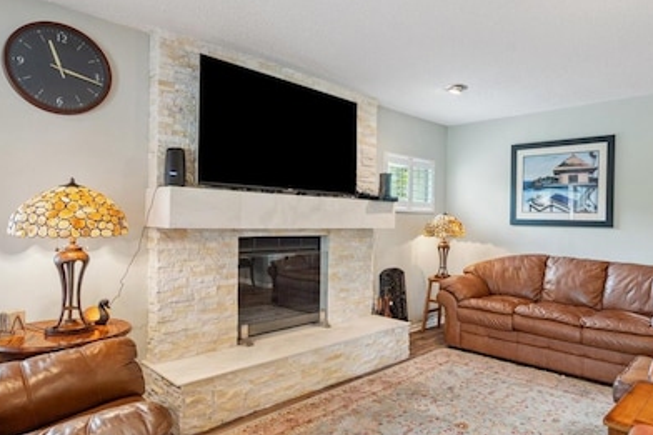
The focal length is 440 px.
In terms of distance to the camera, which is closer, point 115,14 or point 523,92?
point 115,14

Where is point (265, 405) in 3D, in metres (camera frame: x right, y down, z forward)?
(-0.38, 1.26, 2.98)

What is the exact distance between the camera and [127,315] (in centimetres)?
301

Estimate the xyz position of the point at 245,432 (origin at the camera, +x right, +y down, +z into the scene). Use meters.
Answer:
(-0.45, 1.27, 2.64)

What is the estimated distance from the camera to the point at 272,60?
350 centimetres

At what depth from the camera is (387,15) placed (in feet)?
8.50

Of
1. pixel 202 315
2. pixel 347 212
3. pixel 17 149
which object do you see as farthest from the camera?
pixel 347 212

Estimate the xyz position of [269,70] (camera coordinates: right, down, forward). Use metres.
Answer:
(-0.42, -1.15, 3.52)

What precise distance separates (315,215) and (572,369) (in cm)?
246

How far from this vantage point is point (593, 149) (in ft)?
13.6

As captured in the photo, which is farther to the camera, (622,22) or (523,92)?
(523,92)

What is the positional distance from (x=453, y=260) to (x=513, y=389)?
235 cm

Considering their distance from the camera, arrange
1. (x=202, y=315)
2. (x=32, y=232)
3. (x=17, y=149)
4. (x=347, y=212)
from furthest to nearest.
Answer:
(x=347, y=212) > (x=202, y=315) > (x=17, y=149) > (x=32, y=232)

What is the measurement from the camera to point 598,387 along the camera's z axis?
3.12m

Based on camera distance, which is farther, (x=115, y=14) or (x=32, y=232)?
(x=115, y=14)

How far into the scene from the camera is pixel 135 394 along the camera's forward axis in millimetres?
2001

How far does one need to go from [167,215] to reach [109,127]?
672mm

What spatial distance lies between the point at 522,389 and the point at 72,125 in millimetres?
3501

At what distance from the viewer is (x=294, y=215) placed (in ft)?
11.4

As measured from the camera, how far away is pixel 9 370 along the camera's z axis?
71.3 inches

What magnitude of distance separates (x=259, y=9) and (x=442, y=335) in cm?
363

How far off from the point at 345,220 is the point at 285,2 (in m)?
1.84

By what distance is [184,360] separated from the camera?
120 inches
